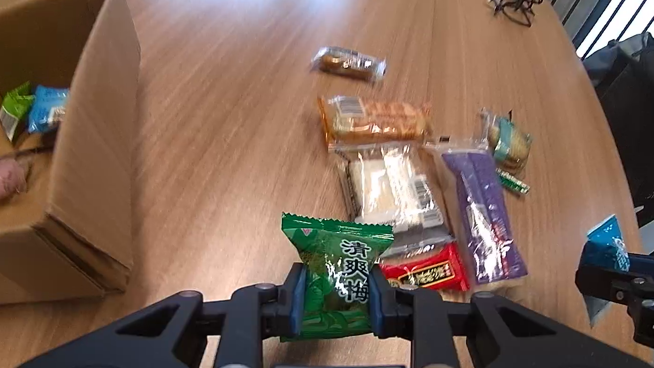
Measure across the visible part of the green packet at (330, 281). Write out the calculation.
Physical size ≈ 5.3 cm
Edges: (324, 338), (338, 220)
Size in pixels = √((338 - 324)² + (338 - 220)²) = 119 px
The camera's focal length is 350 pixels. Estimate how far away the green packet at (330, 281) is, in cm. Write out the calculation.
Distance from the camera = focal length · physical size / size in pixels = 350 · 5.3 / 119 = 15.6 cm
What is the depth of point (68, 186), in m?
0.11
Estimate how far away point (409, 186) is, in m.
0.24
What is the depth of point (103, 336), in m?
0.06
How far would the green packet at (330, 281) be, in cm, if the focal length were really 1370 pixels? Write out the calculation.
Distance from the camera = focal length · physical size / size in pixels = 1370 · 5.3 / 119 = 61.0 cm
